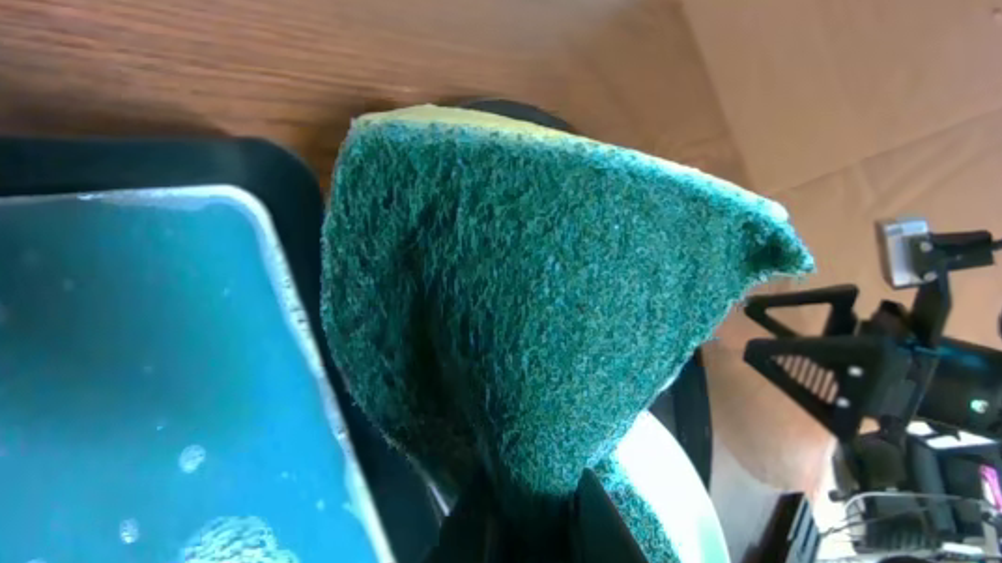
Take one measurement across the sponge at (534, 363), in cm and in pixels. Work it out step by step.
Actual size ≈ 5.1 cm
Edges: (500, 497), (593, 141)
Apparent size = √((593 − 500)² + (497 − 141)²) = 368 px
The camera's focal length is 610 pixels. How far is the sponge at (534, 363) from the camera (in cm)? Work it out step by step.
Distance from the camera = focal length × actual size ÷ apparent size = 610 × 5.1 ÷ 368 = 8.5 cm
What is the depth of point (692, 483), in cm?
46.0
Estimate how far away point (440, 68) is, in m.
0.425
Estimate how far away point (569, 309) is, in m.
0.083
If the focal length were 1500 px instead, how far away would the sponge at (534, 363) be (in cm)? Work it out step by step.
Distance from the camera = focal length × actual size ÷ apparent size = 1500 × 5.1 ÷ 368 = 20.8 cm
